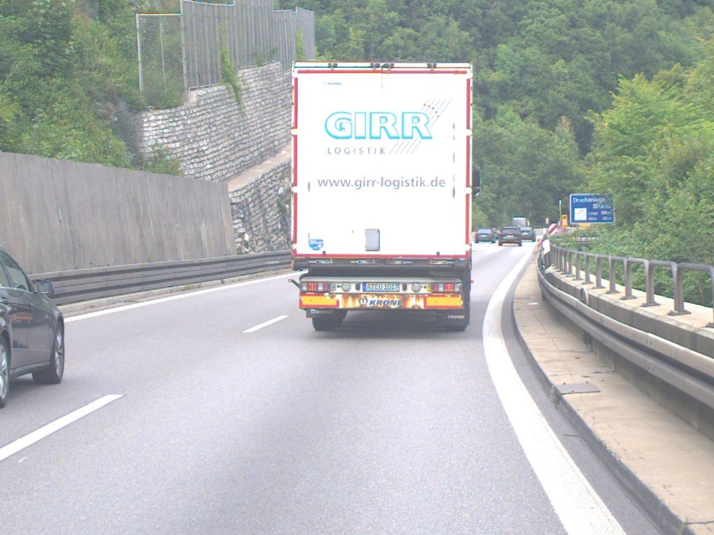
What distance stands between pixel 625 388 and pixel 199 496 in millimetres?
7258

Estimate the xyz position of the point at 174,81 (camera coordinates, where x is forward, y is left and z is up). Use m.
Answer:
(65.55, 5.97, 6.06)

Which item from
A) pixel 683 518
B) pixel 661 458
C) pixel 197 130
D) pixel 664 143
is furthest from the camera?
pixel 664 143

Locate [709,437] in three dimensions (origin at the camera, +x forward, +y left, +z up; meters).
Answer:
(13.43, -2.37, -1.14)

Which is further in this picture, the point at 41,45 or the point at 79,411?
the point at 41,45

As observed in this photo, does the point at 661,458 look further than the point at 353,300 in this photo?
No

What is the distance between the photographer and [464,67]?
2723 cm

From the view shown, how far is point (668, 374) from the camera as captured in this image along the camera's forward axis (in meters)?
14.7

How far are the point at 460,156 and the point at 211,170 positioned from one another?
1546 inches

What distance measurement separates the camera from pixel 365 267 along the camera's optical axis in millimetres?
27465

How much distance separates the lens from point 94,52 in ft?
191

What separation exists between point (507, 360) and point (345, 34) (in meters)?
5.70

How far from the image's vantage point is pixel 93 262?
42276 millimetres

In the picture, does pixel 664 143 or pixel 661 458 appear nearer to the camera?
pixel 661 458

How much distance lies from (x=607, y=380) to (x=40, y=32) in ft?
133

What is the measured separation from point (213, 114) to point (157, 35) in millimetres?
4224

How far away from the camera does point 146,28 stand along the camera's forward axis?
68.3 metres

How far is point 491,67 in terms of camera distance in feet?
89.0

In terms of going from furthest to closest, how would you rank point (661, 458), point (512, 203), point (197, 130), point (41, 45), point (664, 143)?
1. point (664, 143)
2. point (197, 130)
3. point (41, 45)
4. point (512, 203)
5. point (661, 458)

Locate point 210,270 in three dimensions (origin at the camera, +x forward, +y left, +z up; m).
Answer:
(52.86, 3.87, -0.07)

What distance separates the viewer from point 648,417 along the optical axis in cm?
1532

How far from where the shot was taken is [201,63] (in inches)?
2643

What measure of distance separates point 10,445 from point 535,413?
4.87 metres
